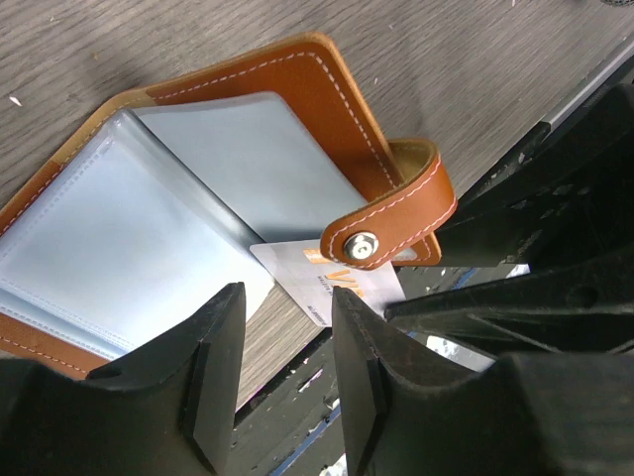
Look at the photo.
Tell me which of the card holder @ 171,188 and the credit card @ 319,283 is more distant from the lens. The credit card
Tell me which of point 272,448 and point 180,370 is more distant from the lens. Point 272,448
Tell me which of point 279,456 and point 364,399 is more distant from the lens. Point 279,456
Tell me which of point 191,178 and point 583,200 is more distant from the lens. Point 583,200
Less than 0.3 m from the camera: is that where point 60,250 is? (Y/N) Y
